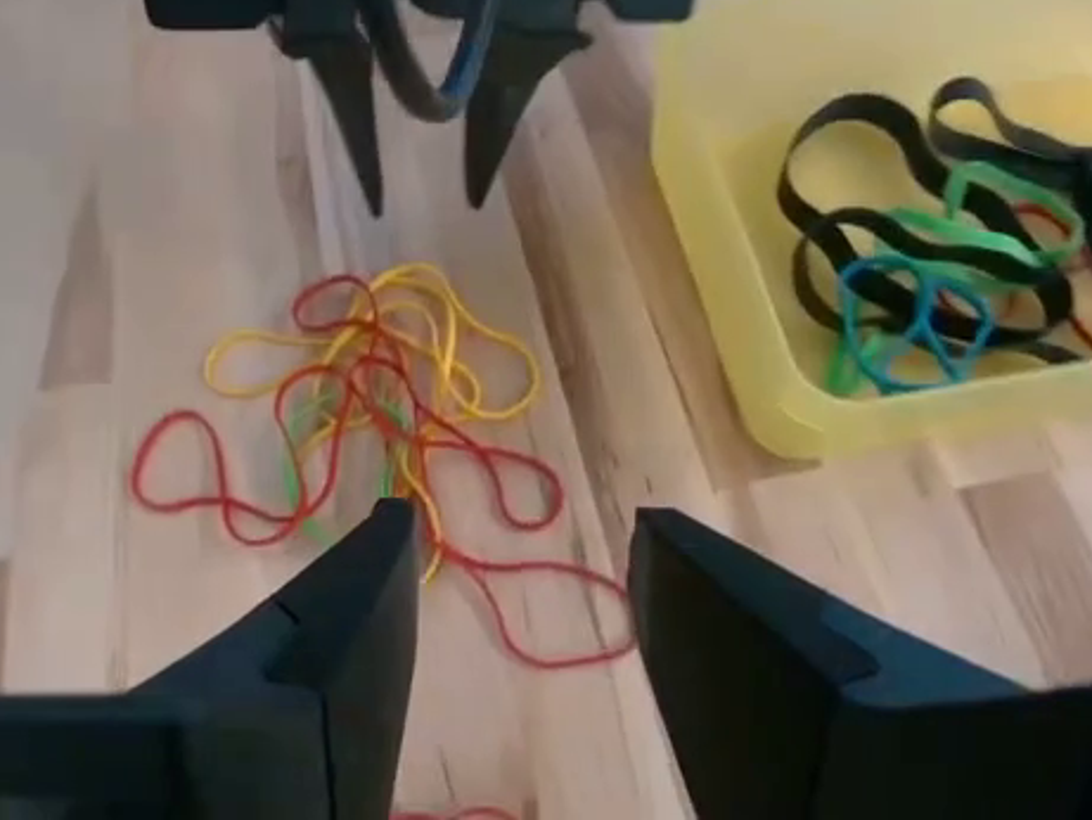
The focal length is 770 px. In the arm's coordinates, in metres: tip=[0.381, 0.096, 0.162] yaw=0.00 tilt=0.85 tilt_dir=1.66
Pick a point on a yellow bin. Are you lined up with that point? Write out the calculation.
Yellow bin: at (1069, 34)
Going straight down, the gripper lands at: (542, 687)
Gap right in the picture ≈ 0.253 m
Gap up in the picture ≈ 0.275 m
Picture right, in the arm's axes = (cos(yaw), sin(yaw)) = (cos(0.00), sin(0.00)) = (1.000, 0.000)
Picture up, in the arm's axes = (-sin(yaw), cos(yaw)) = (0.000, 1.000)
Move = gap right × picture right + gap up × picture up = 0.253 × (1.000, 0.000) + 0.275 × (0.000, 1.000) = (0.253, 0.275) m
Target = tip + move = (0.381, 0.096) + (0.253, 0.275) = (0.634, 0.371) m
Distance to move = √(0.253² + 0.275²) = 0.374 m
Lined up (within 0.02 m)? 0.374 ≥ 0.02, so no
